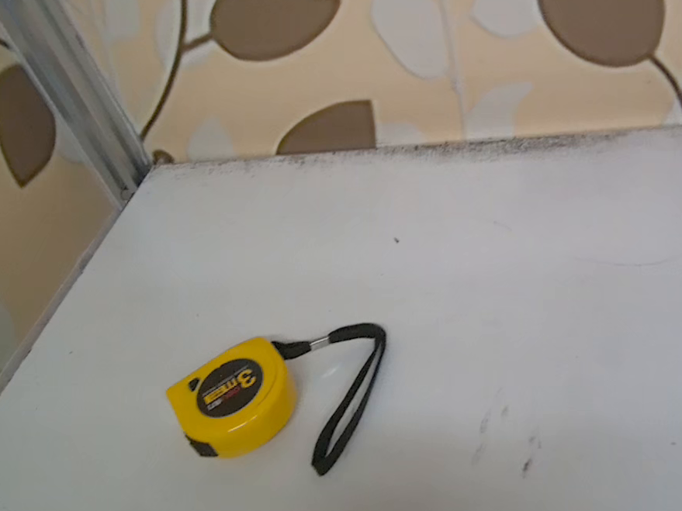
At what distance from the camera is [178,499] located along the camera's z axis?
27.2 cm

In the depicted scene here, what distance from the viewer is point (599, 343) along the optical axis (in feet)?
0.88

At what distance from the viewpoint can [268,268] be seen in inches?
15.05

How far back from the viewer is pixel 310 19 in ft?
1.43

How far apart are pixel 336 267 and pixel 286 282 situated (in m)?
0.04

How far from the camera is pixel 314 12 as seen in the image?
43.1 centimetres

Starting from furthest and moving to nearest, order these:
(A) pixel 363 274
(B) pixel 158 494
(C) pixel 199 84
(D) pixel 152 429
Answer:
(C) pixel 199 84 → (A) pixel 363 274 → (D) pixel 152 429 → (B) pixel 158 494

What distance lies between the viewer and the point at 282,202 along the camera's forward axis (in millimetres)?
436

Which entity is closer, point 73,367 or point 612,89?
point 73,367

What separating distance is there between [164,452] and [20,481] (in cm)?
7.8

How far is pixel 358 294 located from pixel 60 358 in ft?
0.63

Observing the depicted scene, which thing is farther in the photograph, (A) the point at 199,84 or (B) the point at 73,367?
(A) the point at 199,84

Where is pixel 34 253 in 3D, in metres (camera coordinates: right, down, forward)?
(-0.223, 0.002, 0.445)

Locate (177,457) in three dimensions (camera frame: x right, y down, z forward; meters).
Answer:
(-0.084, 0.102, 0.290)

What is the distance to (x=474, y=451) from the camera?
9.62 inches

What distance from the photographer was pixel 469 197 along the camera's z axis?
1.264 ft

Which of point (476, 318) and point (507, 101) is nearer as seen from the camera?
point (476, 318)

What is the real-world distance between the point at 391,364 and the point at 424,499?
0.259ft

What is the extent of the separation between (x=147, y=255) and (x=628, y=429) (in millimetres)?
351

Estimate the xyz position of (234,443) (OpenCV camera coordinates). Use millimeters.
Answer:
(-51, 89, 269)

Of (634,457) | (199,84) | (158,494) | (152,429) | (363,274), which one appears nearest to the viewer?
(634,457)

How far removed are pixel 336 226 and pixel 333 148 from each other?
124 millimetres

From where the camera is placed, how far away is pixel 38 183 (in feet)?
1.51
